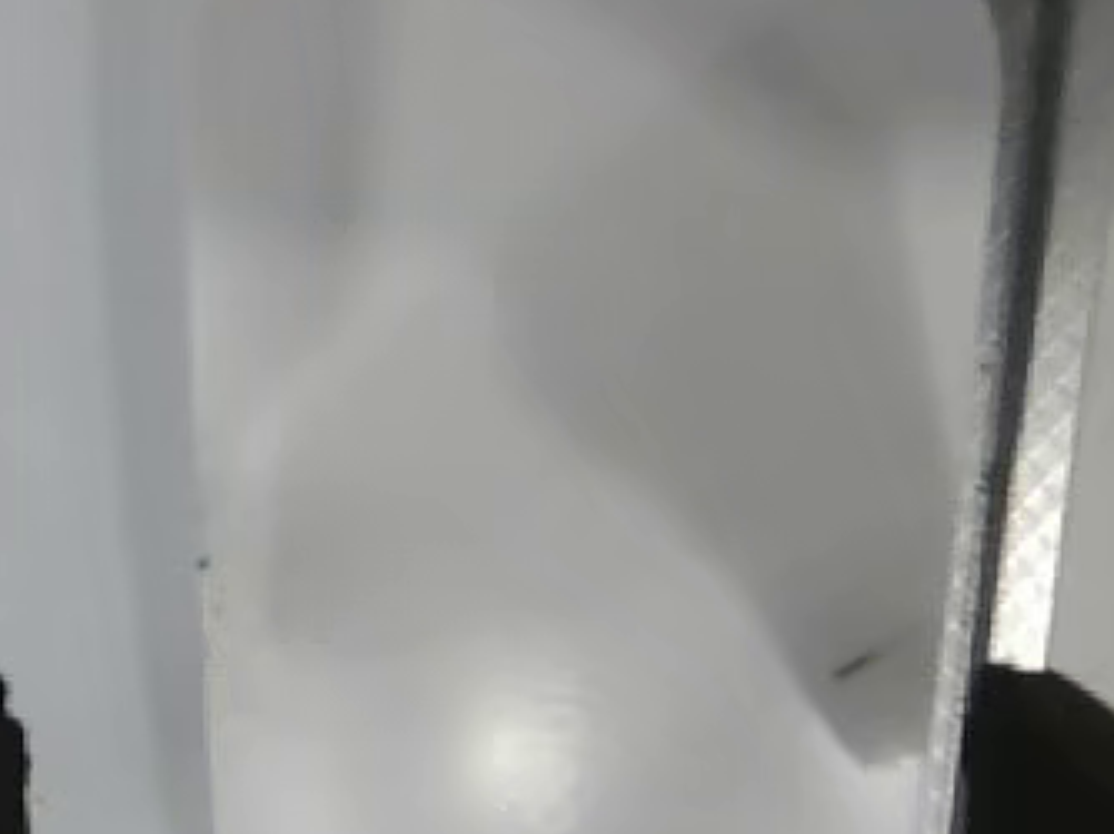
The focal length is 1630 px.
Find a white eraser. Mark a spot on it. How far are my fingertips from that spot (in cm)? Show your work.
Where the fingertips would meet: at (485, 779), depth ≈ 12.1 cm
White eraser: at (578, 535), depth ≈ 13.2 cm
Ahead = object depth - fingertip depth = 13.2 - 12.1 = 1.1 cm
Right of the fingertips ≈ 0.7 cm
Down from the fingertips ≈ -1.7 cm
Distance = √(ahead² + right² + down²) = √(1.1² + 0.7² + (-1.7)²) = 2.1 cm
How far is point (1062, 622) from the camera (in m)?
0.17
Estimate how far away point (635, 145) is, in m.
0.12
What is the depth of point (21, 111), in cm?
15.9
